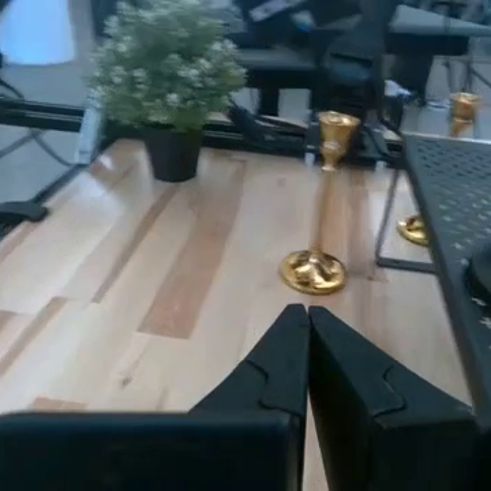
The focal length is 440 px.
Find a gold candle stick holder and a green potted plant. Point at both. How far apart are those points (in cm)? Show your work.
Gold candle stick holder: pixel (311, 268), depth ≈ 44.1 cm
Green potted plant: pixel (169, 72), depth ≈ 48.5 cm
Difference in the image plane ≈ 26.0 cm
Depth difference = 48.5 − 44.1 = 4.4 cm
Total distance = √(difference in the image plane² + depth difference²) = √(26.0² + 4.4²) = 26.4 cm
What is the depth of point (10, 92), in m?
0.759
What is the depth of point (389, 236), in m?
0.522
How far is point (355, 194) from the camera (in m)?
0.611
